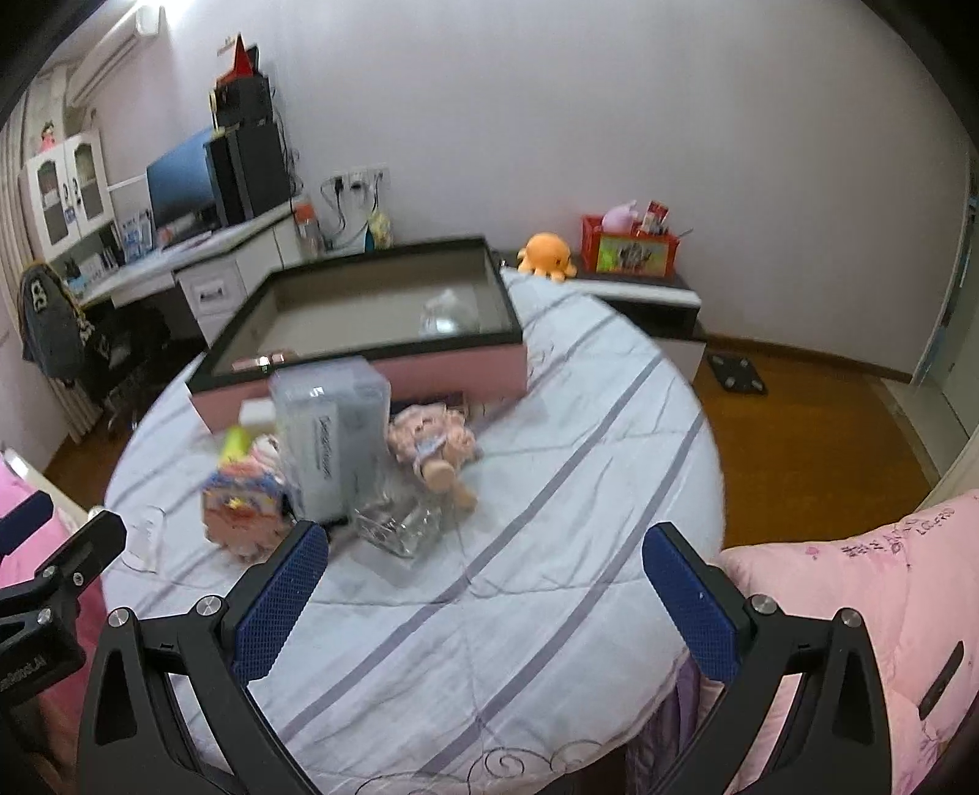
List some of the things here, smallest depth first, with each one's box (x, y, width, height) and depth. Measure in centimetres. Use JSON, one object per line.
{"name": "clear plastic container", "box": [270, 358, 120, 164], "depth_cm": 17.4}
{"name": "pink plush doll", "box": [387, 404, 90, 105], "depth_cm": 21.7}
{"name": "pink and black box", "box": [188, 237, 339, 195], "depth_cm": 40.8}
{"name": "pink plush doll", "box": [602, 201, 39, 34], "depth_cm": 109.4}
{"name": "orange octopus plush", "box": [518, 233, 59, 49], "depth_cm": 109.9}
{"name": "black bathroom scale", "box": [707, 352, 61, 43], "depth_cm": 139.1}

